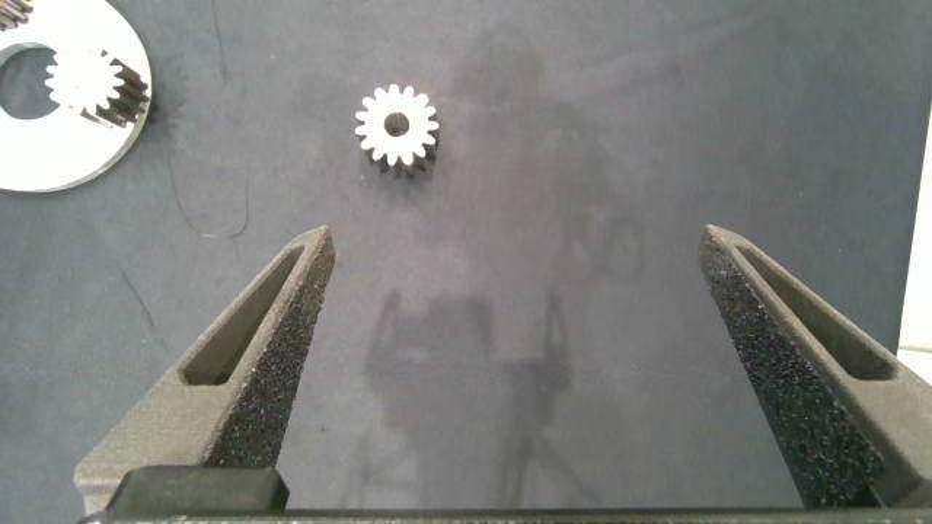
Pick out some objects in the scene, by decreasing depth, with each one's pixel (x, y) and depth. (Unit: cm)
1. small white gear: [398, 125]; 30.0 cm
2. small white gear: [95, 85]; 27.2 cm

